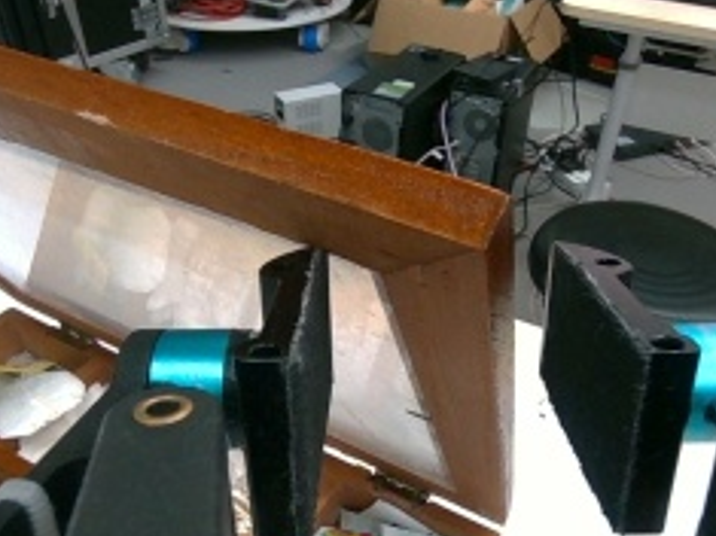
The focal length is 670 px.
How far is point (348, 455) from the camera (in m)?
0.26
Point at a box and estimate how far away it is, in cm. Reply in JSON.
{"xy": [421, 16], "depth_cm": 234.1}
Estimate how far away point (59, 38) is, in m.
2.02
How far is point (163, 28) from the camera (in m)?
2.46
